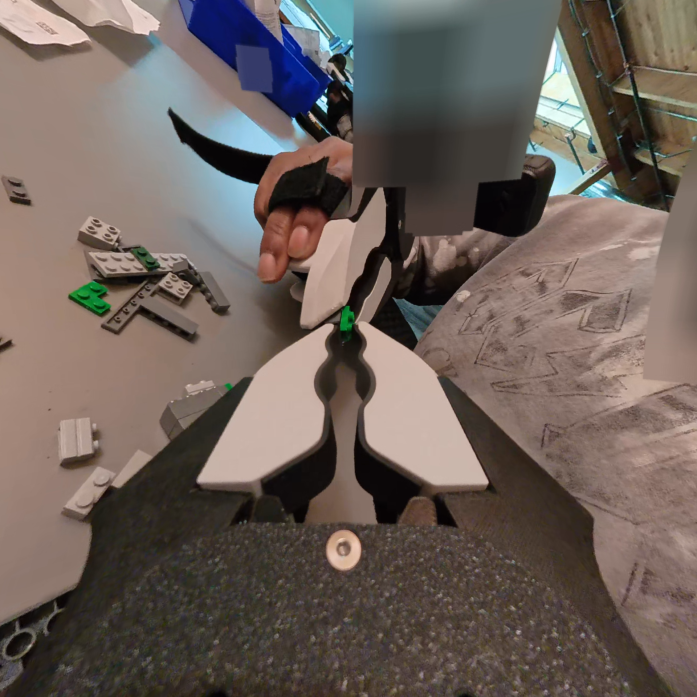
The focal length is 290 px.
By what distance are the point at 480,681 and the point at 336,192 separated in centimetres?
16.5

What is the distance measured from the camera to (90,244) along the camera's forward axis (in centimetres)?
17.7

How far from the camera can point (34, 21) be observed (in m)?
0.25

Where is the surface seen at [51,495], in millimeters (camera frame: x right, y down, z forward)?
(-114, 56, 112)

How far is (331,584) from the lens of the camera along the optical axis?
4.5 cm

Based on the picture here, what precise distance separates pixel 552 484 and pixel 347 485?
0.554 feet

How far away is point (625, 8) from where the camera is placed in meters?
3.25

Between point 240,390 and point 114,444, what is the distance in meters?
0.09

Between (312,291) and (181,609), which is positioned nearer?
(181,609)

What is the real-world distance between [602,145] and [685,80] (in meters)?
0.97

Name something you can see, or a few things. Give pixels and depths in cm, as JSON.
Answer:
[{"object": "green corner plate", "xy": [89, 297], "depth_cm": 15.8}, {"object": "grey worktop", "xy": [94, 124], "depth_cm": 23.6}]

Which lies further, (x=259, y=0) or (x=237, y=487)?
(x=259, y=0)

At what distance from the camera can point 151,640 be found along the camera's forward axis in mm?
40

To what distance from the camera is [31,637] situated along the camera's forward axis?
90 millimetres

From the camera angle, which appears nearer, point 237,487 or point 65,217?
point 237,487

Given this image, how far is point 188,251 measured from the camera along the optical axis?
0.23m

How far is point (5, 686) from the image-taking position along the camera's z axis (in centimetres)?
8.1

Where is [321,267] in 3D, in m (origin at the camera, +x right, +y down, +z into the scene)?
(-0.013, -0.038, 0.137)
